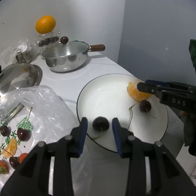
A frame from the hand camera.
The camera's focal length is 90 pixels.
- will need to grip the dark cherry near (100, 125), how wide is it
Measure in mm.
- Best guess: 27 mm.
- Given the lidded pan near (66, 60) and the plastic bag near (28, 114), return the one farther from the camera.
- That's the lidded pan.
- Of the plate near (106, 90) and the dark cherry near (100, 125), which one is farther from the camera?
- the plate
